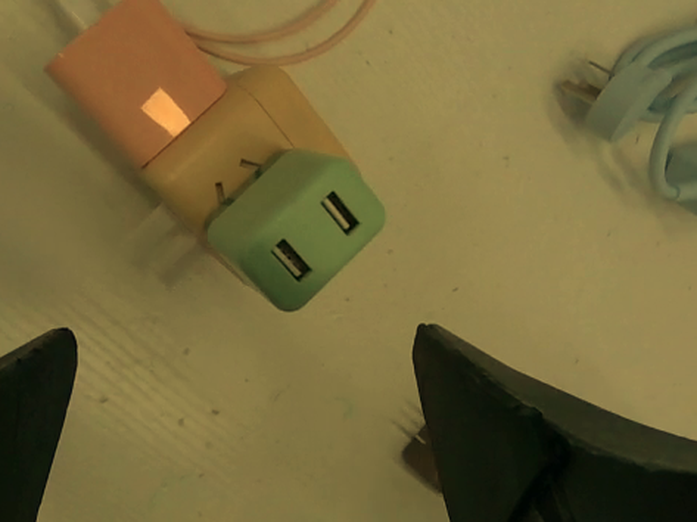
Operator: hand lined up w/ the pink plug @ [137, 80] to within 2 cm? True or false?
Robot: False
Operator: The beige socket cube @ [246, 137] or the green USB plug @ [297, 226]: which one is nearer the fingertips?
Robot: The green USB plug
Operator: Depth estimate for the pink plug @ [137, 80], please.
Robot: 17.6 cm
